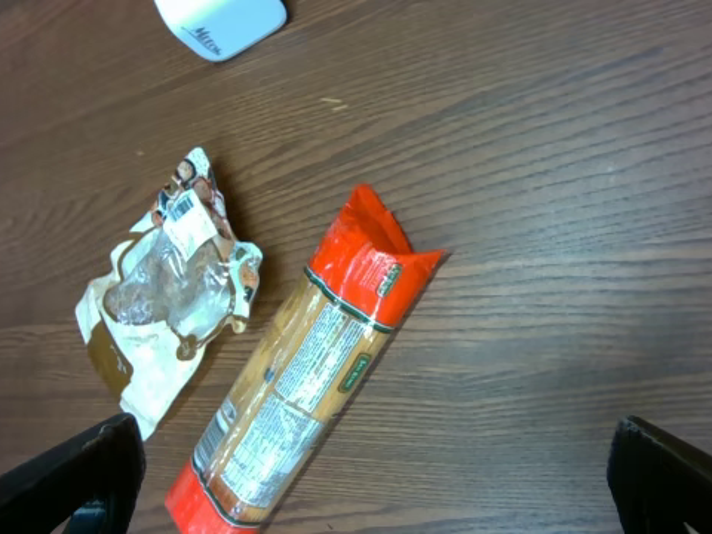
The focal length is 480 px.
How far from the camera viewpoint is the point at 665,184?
0.28 metres

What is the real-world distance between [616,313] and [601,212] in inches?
2.50

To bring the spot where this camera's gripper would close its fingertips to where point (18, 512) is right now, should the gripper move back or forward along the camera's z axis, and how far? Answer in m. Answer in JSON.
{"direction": "back", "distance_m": 0.030}

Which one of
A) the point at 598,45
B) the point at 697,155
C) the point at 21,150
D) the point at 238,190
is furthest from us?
the point at 21,150

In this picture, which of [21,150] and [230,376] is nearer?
[230,376]

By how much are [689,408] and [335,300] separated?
0.22m

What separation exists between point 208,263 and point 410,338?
0.17m

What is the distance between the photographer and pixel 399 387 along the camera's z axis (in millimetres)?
345

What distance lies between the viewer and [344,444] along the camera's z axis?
14.17 inches

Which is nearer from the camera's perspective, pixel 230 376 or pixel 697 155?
pixel 697 155

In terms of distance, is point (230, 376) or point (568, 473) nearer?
point (568, 473)

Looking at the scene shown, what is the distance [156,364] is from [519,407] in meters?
0.29

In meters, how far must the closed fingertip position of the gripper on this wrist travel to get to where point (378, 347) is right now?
0.24

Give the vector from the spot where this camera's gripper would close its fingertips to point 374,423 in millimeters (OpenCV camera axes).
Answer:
(11, 80, 256)

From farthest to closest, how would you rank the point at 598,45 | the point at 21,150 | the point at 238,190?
1. the point at 21,150
2. the point at 238,190
3. the point at 598,45

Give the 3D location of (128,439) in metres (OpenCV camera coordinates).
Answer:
(-0.043, 0.033, 0.092)

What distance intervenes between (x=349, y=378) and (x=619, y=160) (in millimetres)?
227

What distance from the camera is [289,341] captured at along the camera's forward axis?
1.122ft

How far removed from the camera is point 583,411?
29.3cm

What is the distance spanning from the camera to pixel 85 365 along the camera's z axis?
19.05 inches

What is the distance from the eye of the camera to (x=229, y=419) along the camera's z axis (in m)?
0.37

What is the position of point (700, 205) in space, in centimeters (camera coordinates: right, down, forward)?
(20.4, -3.6, 27.4)

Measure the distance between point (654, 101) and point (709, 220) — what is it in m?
0.08

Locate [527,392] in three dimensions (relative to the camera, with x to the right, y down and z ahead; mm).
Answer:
(112, 82, 308)

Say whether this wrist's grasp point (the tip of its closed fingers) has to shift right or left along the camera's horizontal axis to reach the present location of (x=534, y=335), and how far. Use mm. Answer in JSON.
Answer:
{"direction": "right", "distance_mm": 113}

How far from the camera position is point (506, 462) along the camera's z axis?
1.020 feet

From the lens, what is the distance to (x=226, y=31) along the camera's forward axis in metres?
0.40
